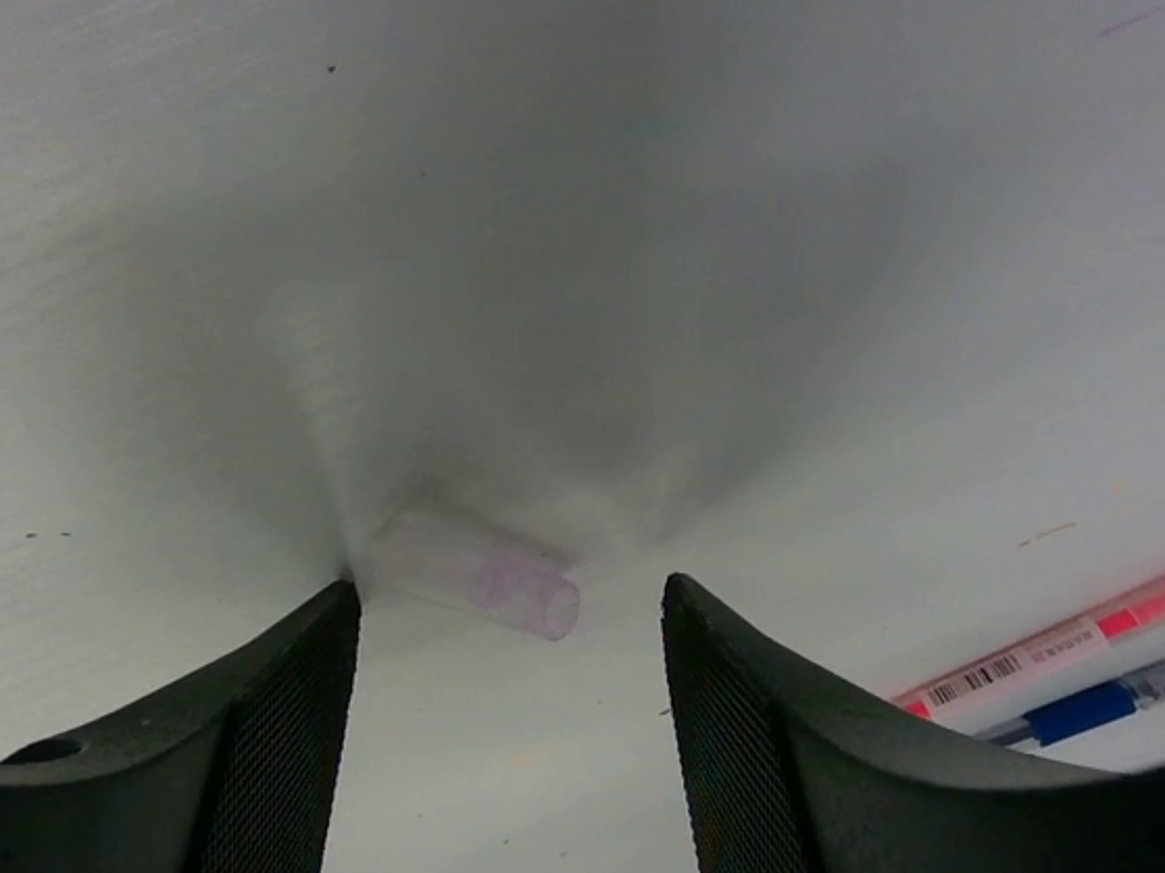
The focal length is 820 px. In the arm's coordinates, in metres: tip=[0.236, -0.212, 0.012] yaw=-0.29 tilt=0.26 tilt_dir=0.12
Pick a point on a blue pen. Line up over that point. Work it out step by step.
Blue pen: pixel (1068, 717)
Spot straight below the gripper: (496, 571)
Offset right in the picture ~ 0.180 m
Offset up in the picture ~ -0.112 m
Picture right, in the arm's axes = (cos(yaw), sin(yaw)) = (cos(-0.29), sin(-0.29)) = (0.958, -0.286)
Picture up, in the arm's axes = (-sin(yaw), cos(yaw)) = (0.286, 0.958)
Move = offset right * picture right + offset up * picture up = 0.180 * (0.958, -0.286) + (-0.112) * (0.286, 0.958) = (0.140, -0.159) m
New position = tip + move = (0.236, -0.212) + (0.140, -0.159) = (0.376, -0.371) m
Distance to move = sqrt(0.140**2 + (-0.159)**2) = 0.212 m
Lined up before the move (within 0.02 m)? 0.212 >= 0.02, so no
